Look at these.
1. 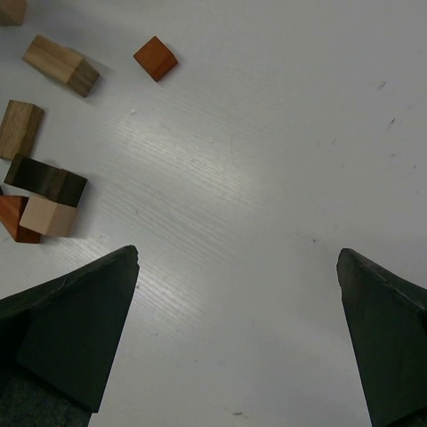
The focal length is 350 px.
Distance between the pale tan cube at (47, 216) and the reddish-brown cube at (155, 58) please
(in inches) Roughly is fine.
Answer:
around 7 inches
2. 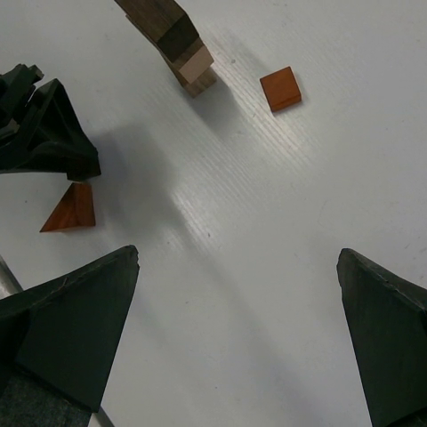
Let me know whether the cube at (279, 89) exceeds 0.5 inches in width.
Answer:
yep
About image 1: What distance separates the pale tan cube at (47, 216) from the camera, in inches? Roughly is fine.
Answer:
around 12 inches
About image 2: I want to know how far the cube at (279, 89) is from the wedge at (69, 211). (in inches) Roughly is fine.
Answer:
around 9 inches
